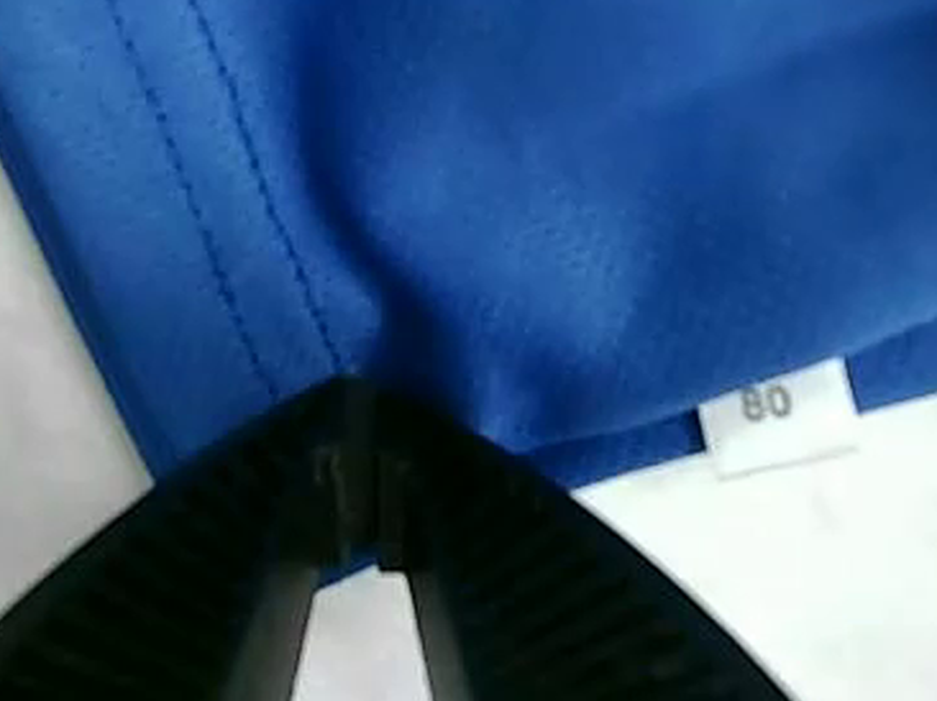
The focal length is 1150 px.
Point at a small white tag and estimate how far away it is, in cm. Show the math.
Pixel: (794, 418)
Edges: (707, 444), (852, 402)
Size in pixels = sqrt((852 - 707)^2 + (444 - 402)^2) = 151 px
True size ≈ 1.5 cm
Depth = focal length * true size / size in pixels = 1150 * 1.5 / 151 = 11.4 cm
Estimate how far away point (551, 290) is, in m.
0.11
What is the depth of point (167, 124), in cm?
11.1
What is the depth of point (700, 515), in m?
0.12
